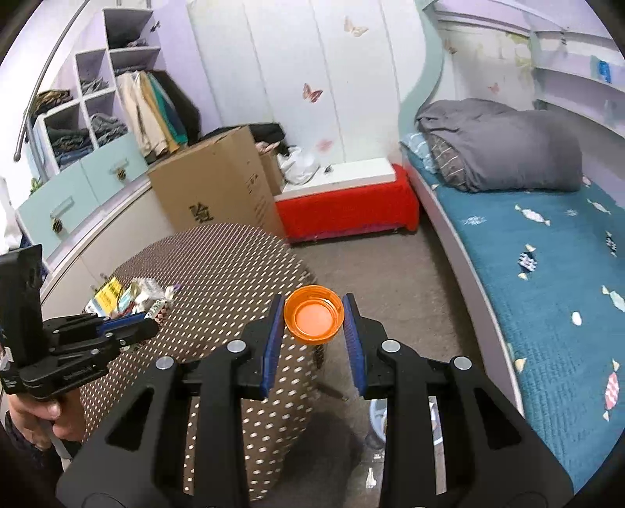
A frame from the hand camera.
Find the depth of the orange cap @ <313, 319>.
Approx. 11.4 centimeters.
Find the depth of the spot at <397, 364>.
Approx. 6.6 centimeters.
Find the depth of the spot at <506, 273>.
Approx. 50.0 centimeters.
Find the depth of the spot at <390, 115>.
Approx. 127.9 centimeters.
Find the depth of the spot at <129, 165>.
Approx. 87.9 centimeters.
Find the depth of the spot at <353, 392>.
Approx. 75.6 centimeters.
